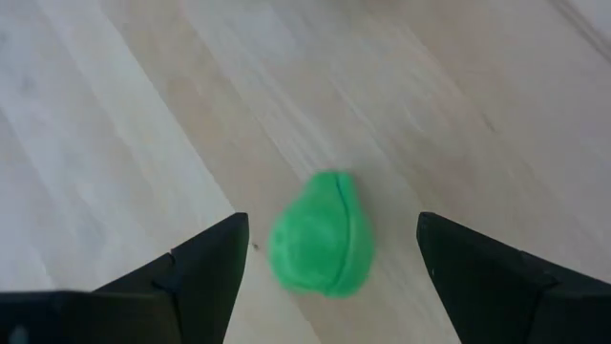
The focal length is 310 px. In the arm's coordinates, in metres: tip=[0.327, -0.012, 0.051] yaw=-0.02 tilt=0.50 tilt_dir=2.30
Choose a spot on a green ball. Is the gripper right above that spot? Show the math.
Green ball: at (321, 232)
Where the gripper would land: (353, 219)
Offset right in the picture ≈ -0.012 m
Offset up in the picture ≈ -0.005 m
Picture right, in the arm's axes = (cos(yaw), sin(yaw)) = (cos(-0.02), sin(-0.02)) = (1.000, -0.020)
Picture up, in the arm's axes = (-sin(yaw), cos(yaw)) = (0.020, 1.000)
Move = offset right × picture right + offset up × picture up = -0.012 × (1.000, -0.020) + (-0.005) × (0.020, 1.000) = (-0.012, -0.005) m
Goal = tip + move = (0.327, -0.012) + (-0.012, -0.005) = (0.315, -0.017) m
Distance to move = √((-0.012)² + (-0.005)²) = 0.013 m
Lined up (within 0.02 m)? 0.013 < 0.02, so yes
